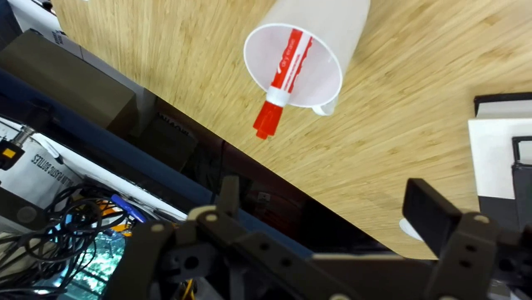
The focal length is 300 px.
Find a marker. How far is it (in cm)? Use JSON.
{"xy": [300, 41], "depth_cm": 21.0}
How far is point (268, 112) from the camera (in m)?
0.231
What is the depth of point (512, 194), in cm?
29.3
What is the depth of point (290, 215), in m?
1.221
